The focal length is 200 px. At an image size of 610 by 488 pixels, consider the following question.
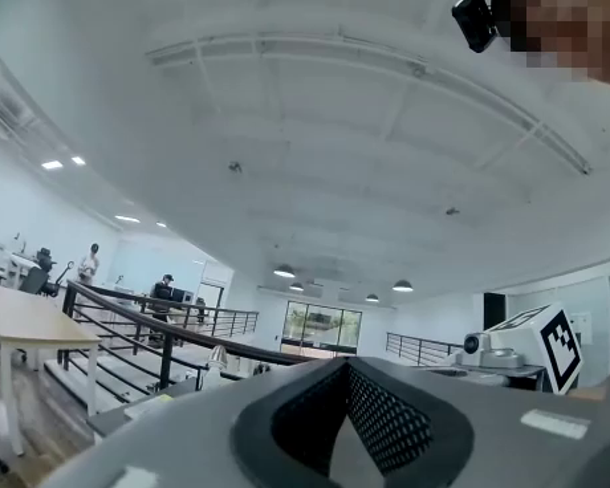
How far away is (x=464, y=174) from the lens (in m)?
2.341

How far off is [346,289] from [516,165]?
6336mm

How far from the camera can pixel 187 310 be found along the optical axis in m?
3.726

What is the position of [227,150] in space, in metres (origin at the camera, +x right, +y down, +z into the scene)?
(-1.297, -1.522, 3.151)

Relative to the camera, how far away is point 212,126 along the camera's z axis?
106.45 inches

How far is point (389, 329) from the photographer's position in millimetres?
6630

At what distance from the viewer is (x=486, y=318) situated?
10.569 feet

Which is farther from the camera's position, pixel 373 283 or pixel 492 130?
pixel 373 283

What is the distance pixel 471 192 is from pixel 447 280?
99.92 inches

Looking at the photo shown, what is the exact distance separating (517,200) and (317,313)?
23.140ft

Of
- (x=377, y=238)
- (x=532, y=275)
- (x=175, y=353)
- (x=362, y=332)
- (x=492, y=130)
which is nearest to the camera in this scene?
(x=492, y=130)

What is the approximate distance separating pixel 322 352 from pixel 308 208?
215.66 inches

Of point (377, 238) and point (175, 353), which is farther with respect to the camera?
point (377, 238)

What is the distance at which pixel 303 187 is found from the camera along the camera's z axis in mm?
3816

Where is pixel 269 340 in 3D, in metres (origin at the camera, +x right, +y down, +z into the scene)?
(-1.423, 3.593, 7.141)

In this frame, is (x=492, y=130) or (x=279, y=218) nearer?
(x=492, y=130)

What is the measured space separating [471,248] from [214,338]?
4835 millimetres

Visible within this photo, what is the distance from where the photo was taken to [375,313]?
6.968 meters

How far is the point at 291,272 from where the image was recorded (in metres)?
4.673

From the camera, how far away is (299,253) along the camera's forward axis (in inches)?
261.35

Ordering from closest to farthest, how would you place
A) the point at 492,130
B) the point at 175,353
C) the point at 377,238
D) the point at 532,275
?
the point at 492,130 → the point at 532,275 → the point at 175,353 → the point at 377,238

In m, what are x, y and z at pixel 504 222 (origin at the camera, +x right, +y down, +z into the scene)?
(3.687, -0.508, 2.620)

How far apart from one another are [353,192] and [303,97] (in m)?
1.923
